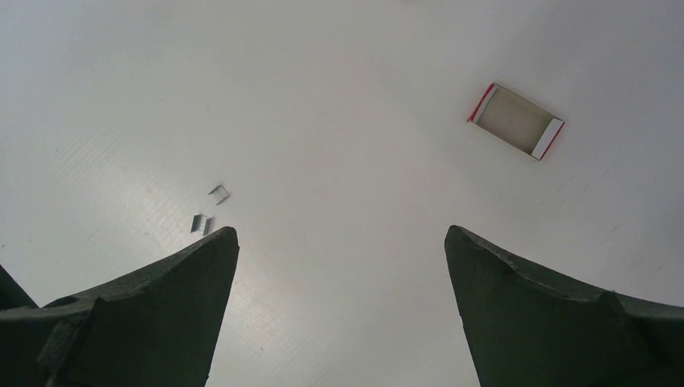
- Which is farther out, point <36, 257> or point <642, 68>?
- point <36, 257>
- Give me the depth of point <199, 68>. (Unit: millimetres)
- about 314 mm
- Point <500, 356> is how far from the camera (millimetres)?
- about 98 mm
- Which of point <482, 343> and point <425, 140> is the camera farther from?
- point <425, 140>
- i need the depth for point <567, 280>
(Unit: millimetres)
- about 89 mm
